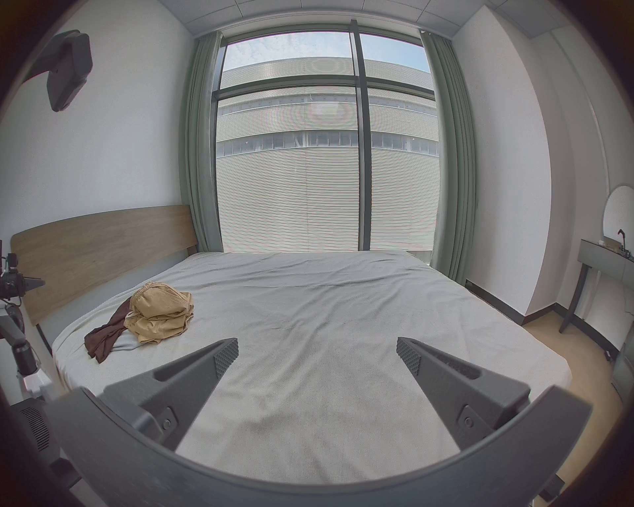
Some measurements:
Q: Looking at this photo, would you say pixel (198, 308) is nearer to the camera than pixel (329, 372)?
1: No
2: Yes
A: 1
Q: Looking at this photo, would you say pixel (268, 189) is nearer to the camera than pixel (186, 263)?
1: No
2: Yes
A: 1
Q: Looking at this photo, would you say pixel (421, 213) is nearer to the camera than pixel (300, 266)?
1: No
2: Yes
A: 1
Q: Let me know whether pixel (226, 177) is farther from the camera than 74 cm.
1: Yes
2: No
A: 1
